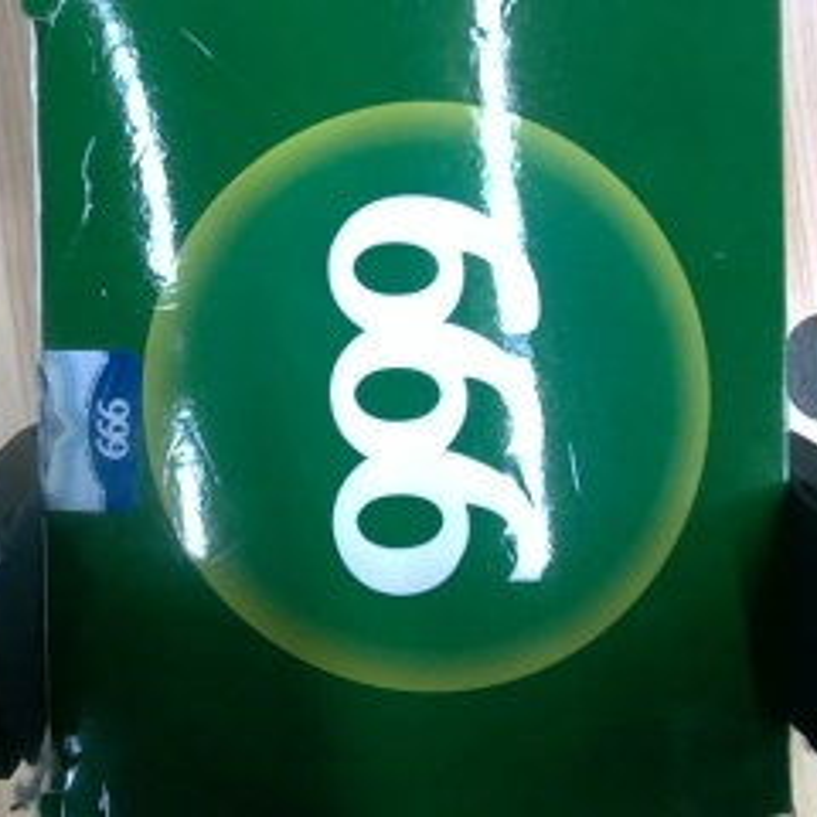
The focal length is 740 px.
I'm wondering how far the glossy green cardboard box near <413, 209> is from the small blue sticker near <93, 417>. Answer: 0.038 meters
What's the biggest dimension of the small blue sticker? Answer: 0.016 meters
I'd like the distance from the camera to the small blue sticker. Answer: 0.075 meters
